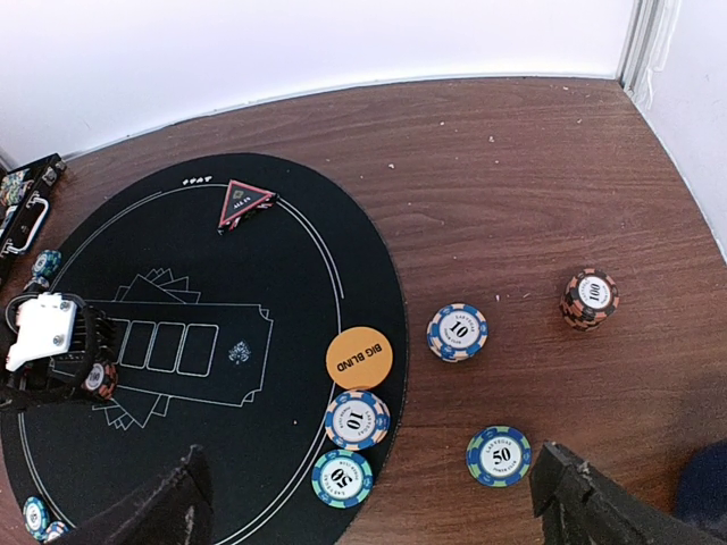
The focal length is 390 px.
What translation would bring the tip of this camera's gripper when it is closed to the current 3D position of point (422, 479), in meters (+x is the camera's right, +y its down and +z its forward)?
(0.033, 0.084, 0.134)

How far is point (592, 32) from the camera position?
39.5 centimetres

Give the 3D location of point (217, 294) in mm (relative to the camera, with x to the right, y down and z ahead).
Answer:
(-134, 22, 324)

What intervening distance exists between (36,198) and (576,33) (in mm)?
843

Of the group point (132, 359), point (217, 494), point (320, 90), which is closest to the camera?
point (217, 494)

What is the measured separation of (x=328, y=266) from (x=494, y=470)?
204 millimetres

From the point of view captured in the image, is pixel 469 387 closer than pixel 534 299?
Yes

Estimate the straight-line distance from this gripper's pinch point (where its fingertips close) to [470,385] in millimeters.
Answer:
180

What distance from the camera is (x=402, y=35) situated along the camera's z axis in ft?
1.40

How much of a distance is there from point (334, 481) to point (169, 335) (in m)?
0.20

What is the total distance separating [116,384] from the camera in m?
0.29

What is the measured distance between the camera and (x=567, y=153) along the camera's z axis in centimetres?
35.6

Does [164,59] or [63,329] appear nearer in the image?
[63,329]

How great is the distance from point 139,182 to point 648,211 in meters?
0.59

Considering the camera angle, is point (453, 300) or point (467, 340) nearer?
point (467, 340)

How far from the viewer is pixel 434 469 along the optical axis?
0.23m

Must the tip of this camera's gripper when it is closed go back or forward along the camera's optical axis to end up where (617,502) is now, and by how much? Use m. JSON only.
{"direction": "back", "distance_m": 0.035}

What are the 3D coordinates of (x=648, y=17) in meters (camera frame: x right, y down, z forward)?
(0.376, -0.339, 0.345)

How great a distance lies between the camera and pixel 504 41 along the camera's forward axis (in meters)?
0.43

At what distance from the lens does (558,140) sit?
36.8 centimetres

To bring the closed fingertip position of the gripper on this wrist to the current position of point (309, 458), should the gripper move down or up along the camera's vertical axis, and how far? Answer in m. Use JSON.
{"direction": "down", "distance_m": 0.075}

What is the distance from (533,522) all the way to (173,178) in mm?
500

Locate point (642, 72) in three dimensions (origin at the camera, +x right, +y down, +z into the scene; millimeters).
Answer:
(397, -287, 411)

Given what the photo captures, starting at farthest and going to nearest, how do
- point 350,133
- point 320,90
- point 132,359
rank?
point 320,90
point 350,133
point 132,359

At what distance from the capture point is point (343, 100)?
454 mm

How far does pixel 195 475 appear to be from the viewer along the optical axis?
0.08 metres

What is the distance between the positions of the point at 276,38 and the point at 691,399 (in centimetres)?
58.3
